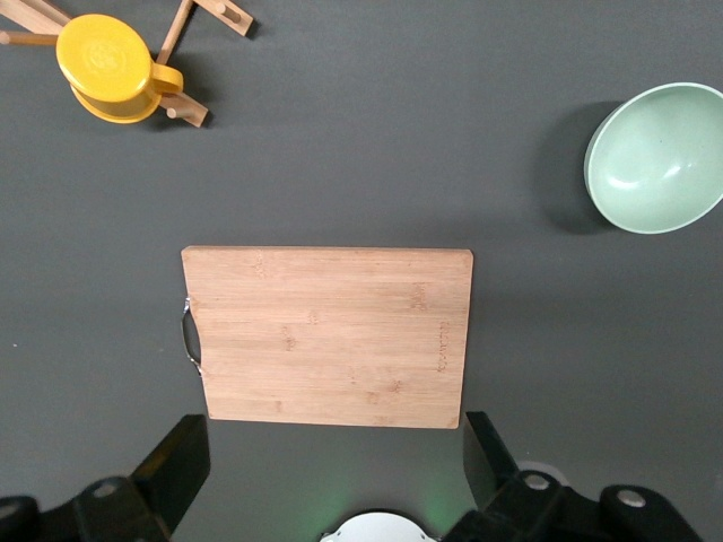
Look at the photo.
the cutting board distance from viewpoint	0.53 m.
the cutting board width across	0.33 m.
